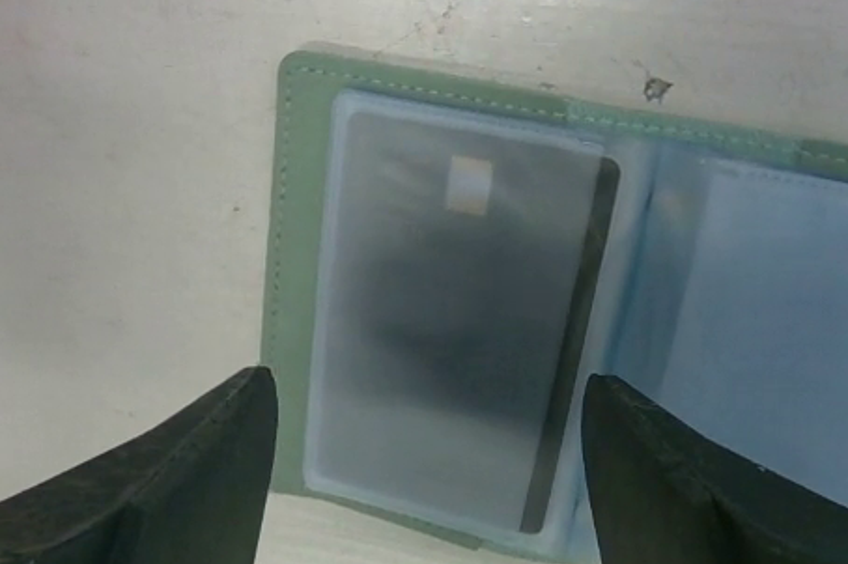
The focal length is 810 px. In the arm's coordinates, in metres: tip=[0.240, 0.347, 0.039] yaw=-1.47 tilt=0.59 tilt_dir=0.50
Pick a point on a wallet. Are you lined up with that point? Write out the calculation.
Wallet: pixel (847, 297)
Going straight down, the gripper lands at: (460, 331)
Error right in the image ~ 0.075 m
Error up in the image ~ 0.016 m
Image right, in the arm's axes = (cos(yaw), sin(yaw)) = (cos(-1.47), sin(-1.47)) = (0.101, -0.995)
Image up, in the arm's axes = (-sin(yaw), cos(yaw)) = (0.995, 0.101)
Move = error right * image right + error up * image up = 0.075 * (0.101, -0.995) + 0.016 * (0.995, 0.101) = (0.023, -0.073) m
Target = tip + move = (0.240, 0.347) + (0.023, -0.073) = (0.263, 0.274) m
Length of the move = sqrt(0.023**2 + (-0.073)**2) = 0.077 m
Lined up (within 0.02 m)? 0.077 >= 0.02, so no
